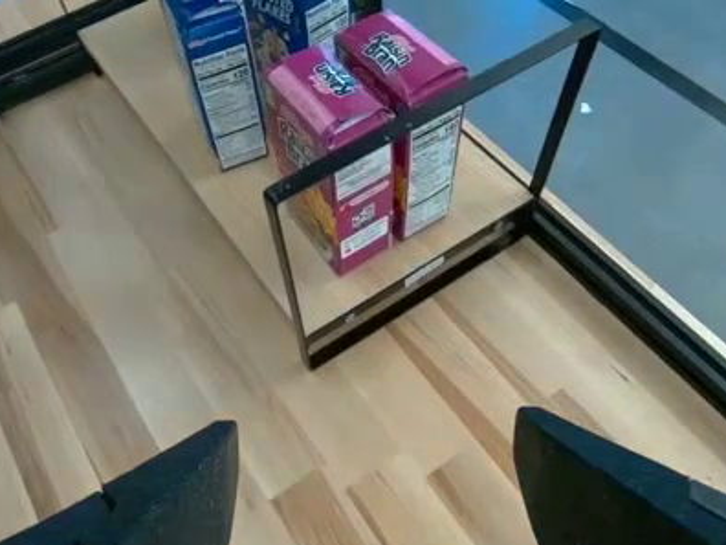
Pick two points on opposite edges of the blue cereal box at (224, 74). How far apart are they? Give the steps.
Actual size ≈ 4.4 cm
Edge pixels: (191, 86), (253, 65)
Apparent size = √((253 − 191)² + (86 − 65)²) = 65 px
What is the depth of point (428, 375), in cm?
41.4
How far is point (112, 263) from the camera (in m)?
0.481
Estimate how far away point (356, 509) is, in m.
0.374
